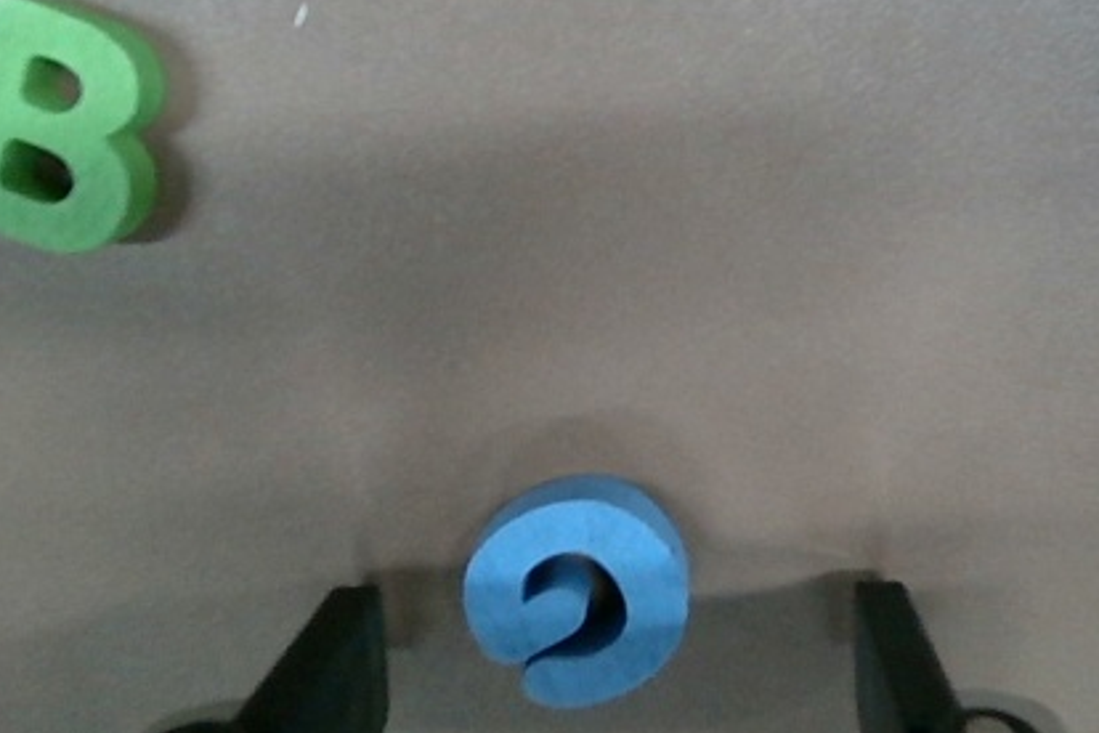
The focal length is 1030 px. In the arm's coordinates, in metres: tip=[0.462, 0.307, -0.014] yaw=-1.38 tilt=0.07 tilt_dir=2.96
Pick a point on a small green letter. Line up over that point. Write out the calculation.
Small green letter: at (46, 163)
Where the gripper would land: (617, 620)
Offset right in the image ≈ -0.076 m
Offset up in the image ≈ 0.076 m
Image right, in the arm's axes = (cos(yaw), sin(yaw)) = (cos(-1.38), sin(-1.38)) = (0.190, -0.982)
Image up, in the arm's axes = (-sin(yaw), cos(yaw)) = (0.982, 0.190)
Move = offset right · image right + offset up · image up = -0.076 · (0.190, -0.982) + 0.076 · (0.982, 0.190) = (0.060, 0.089) m
Target = tip + move = (0.462, 0.307) + (0.060, 0.089) = (0.522, 0.396) m
Distance to move = √(0.060² + 0.089²) = 0.107 m
Lined up before moving (within 0.02 m)? 0.107 ≥ 0.02, so no
